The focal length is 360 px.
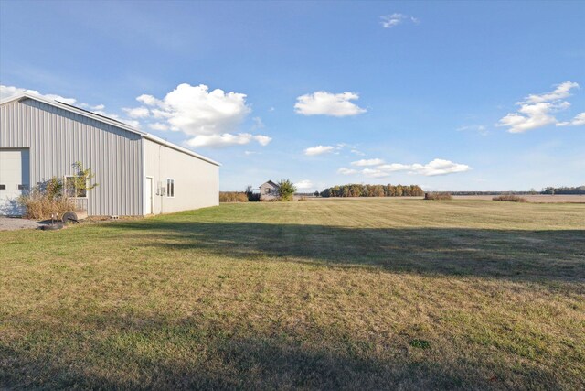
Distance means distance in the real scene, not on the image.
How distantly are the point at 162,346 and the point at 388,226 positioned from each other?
13.7 m

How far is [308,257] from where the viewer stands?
846 centimetres

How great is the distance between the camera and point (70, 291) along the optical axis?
5477mm

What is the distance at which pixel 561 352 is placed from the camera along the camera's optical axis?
349cm

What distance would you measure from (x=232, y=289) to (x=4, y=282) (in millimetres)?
3828

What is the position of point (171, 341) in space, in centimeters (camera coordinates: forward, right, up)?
(370, -124, -148)

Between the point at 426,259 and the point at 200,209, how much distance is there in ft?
84.1

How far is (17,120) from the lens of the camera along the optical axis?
63.0 ft

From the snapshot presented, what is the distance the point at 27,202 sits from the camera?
60.0 feet

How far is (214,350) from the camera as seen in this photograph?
3.51 m

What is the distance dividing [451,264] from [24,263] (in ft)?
29.4

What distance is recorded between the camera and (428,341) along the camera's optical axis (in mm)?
3766

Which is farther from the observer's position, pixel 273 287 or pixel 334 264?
pixel 334 264

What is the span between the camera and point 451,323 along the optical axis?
14.0 ft

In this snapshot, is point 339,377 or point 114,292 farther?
point 114,292

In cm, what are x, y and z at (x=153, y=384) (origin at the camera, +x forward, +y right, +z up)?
(294, -113, -152)

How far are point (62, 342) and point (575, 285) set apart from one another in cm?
734

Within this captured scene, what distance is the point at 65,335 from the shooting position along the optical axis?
3822mm

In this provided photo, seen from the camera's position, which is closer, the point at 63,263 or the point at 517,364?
the point at 517,364

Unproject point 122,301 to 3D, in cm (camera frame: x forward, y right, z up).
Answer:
(503, -235, -147)

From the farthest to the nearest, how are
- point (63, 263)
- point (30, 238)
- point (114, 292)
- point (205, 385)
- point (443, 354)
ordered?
1. point (30, 238)
2. point (63, 263)
3. point (114, 292)
4. point (443, 354)
5. point (205, 385)

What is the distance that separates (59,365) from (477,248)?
32.0 ft

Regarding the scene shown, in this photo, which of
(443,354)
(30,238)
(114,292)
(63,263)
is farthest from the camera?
(30,238)
